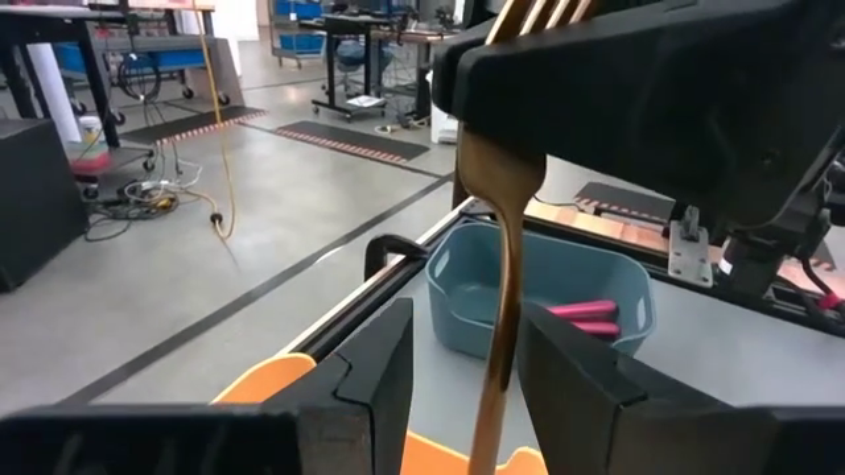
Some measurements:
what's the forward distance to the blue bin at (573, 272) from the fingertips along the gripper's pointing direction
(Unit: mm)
That'd be 332 mm.
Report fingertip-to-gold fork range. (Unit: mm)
My estimate: 41 mm.
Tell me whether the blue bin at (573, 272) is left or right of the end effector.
Hmm, right.
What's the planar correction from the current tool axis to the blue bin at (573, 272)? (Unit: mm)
You'd move 150 mm to the right and 136 mm down.
